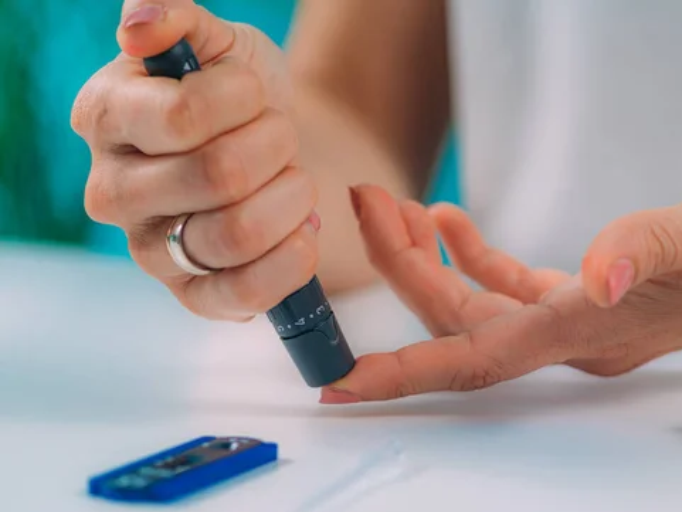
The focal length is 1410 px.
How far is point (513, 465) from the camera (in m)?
0.381
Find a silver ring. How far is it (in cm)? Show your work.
Position in the image: (179, 248)
Opposite edges: (172, 221), (194, 274)
Size in the image = √((194 − 172)² + (274 − 221)²) = 57 px
True size ≈ 1.6 cm
Distance = focal length × true size / size in the image = 1410 × 1.6 / 57 = 39.6 cm
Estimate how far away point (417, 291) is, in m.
0.470
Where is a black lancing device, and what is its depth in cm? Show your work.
Position in the image: (304, 304)
Opposite edges: (168, 51), (335, 380)
Size in the image = √((335 − 168)² + (380 − 51)²) = 369 px
True size ≈ 10.9 cm
Distance = focal length × true size / size in the image = 1410 × 10.9 / 369 = 41.7 cm
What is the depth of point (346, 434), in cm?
40.4
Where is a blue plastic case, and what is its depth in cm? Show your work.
Position in the image: (183, 470)
Opposite edges: (90, 492), (277, 446)
Size in the image = √((277 − 90)² + (492 − 446)²) = 193 px
True size ≈ 5.0 cm
Distance = focal length × true size / size in the image = 1410 × 5.0 / 193 = 36.5 cm
